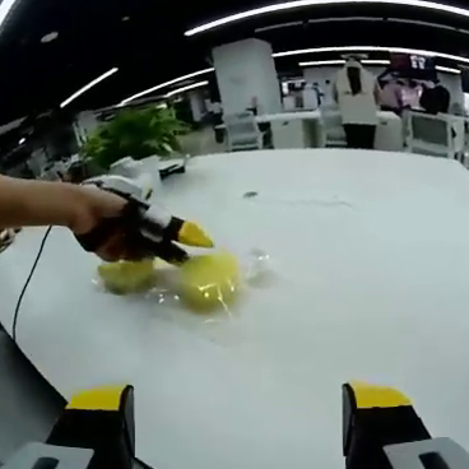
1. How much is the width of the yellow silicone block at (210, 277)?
Probably around 77 millimeters.
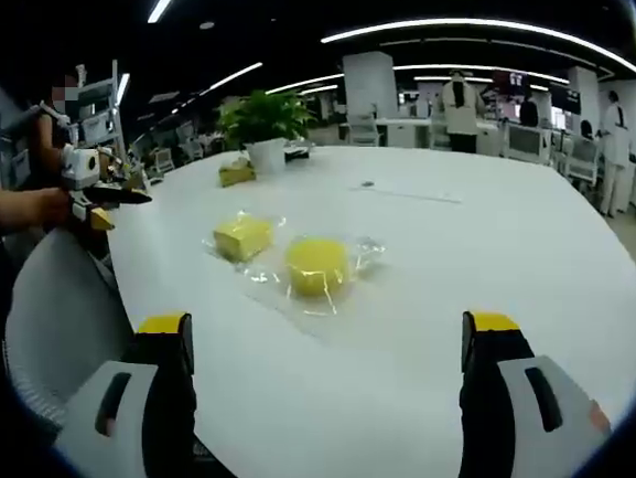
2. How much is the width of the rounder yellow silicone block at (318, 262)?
Probably around 68 millimeters.
